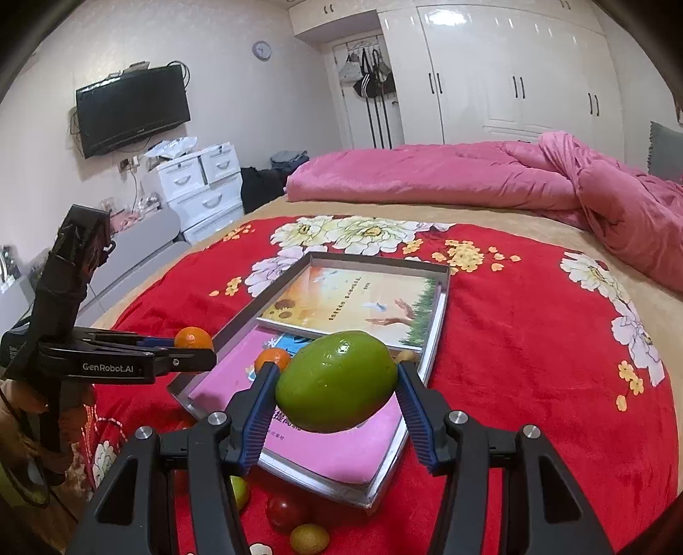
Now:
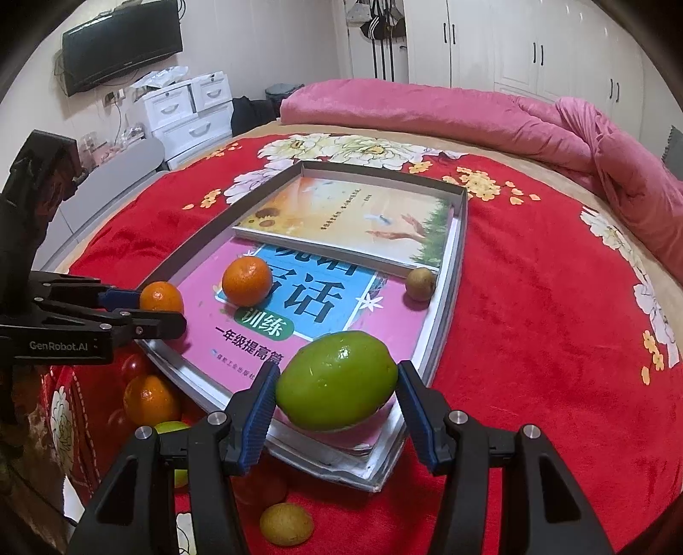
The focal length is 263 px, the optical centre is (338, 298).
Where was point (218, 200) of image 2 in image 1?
[240, 289]
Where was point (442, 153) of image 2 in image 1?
[432, 226]
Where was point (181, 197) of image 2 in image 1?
[205, 281]
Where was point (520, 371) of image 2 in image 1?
[489, 421]
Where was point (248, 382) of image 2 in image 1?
[279, 442]
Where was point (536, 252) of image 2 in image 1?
[512, 315]
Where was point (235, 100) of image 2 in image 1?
[243, 171]
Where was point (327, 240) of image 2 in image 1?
[334, 329]
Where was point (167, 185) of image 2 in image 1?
[190, 267]
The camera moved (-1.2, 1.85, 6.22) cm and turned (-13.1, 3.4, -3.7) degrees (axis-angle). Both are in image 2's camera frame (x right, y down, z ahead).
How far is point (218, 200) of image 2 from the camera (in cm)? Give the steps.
In image 1: (240, 289)
Lens distortion: too large to triangulate
Depth by eye ~ 31.5 cm
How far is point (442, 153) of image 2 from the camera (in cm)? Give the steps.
In image 1: (432, 226)
Lens distortion: too large to triangulate
Depth by eye ~ 37.2 cm
